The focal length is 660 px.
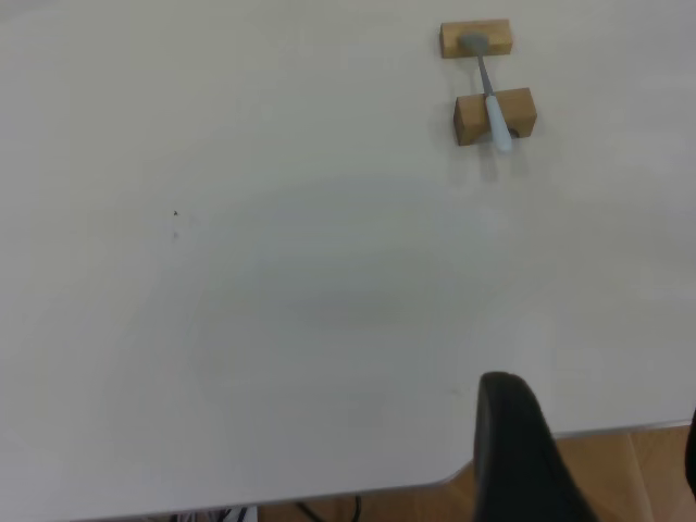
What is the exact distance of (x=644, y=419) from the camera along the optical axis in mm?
463

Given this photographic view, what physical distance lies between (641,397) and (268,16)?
458mm

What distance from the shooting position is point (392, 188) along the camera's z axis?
0.545 m

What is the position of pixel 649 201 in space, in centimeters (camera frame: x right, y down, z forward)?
(23.3, -5.3, 53.3)

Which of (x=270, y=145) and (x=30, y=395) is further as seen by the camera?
(x=270, y=145)

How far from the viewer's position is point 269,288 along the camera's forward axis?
51.2cm

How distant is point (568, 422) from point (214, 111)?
0.383 meters

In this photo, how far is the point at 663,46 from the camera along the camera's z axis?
597 millimetres

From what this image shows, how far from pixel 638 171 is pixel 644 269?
3.46 inches

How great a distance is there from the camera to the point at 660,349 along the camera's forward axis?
48.3 centimetres

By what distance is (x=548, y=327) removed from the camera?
0.492 meters

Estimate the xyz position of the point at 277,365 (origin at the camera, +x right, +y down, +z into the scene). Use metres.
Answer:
(-0.057, 0.071, 0.487)

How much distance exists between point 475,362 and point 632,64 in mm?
311

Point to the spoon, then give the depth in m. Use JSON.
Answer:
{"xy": [489, 92], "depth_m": 0.574}

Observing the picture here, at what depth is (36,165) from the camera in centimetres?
56.5

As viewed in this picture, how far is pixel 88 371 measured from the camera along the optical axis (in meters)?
0.490
